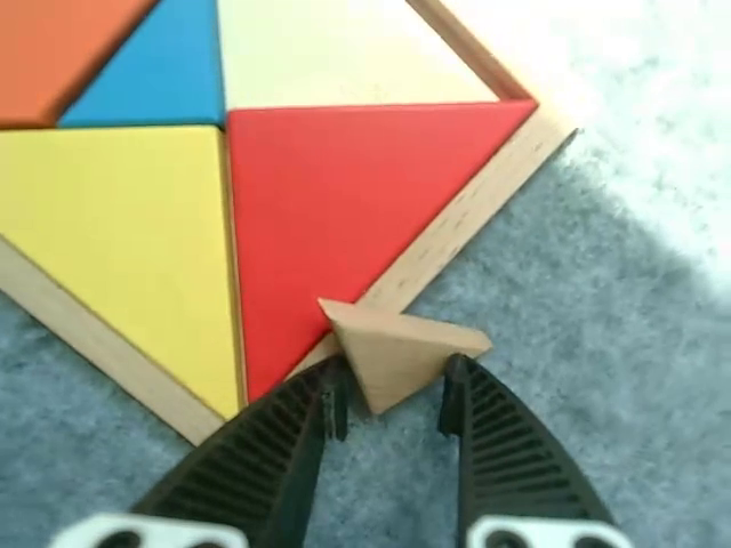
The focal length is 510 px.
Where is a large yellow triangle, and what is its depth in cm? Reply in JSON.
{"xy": [114, 230], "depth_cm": 11.5}
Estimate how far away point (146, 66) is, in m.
0.112
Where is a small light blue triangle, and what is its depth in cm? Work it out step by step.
Position in the image: (160, 75)
Edges: (140, 24), (141, 125)
Span in pixels = sqrt((141 - 140)^2 + (125 - 24)^2) = 101 px
True span ≈ 2.1 cm
Distance from the camera = focal length * true span / span in pixels = 510 * 2.1 / 101 = 10.6 cm
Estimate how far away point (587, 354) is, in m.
0.132
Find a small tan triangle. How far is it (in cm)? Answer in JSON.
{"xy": [400, 349], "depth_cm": 11.4}
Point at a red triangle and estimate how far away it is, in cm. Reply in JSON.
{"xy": [343, 193], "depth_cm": 11.8}
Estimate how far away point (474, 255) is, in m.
0.127
